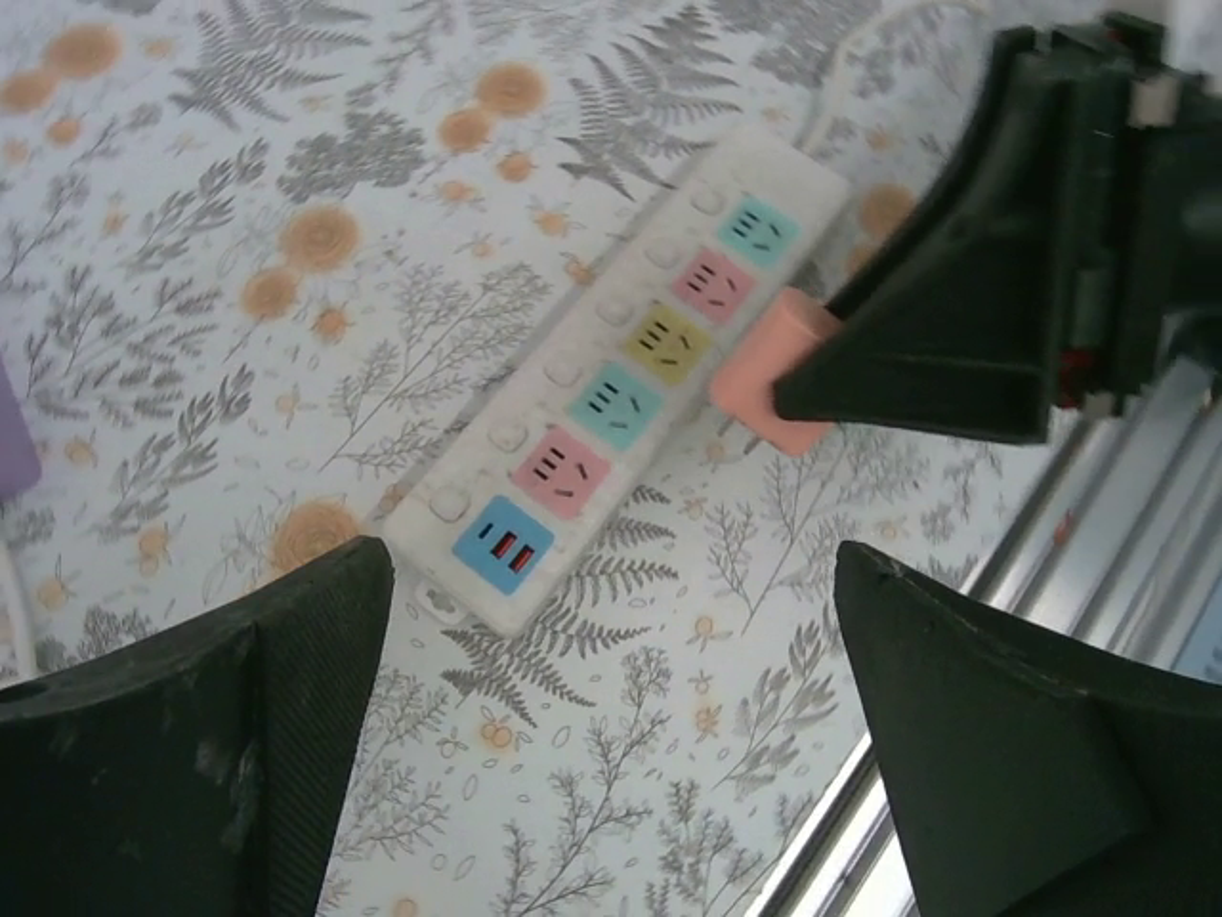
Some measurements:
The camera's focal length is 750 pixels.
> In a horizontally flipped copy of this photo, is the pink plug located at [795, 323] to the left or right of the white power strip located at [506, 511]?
left
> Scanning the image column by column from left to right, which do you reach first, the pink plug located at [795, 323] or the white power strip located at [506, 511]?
the white power strip
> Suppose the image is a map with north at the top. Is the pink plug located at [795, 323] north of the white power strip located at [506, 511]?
yes
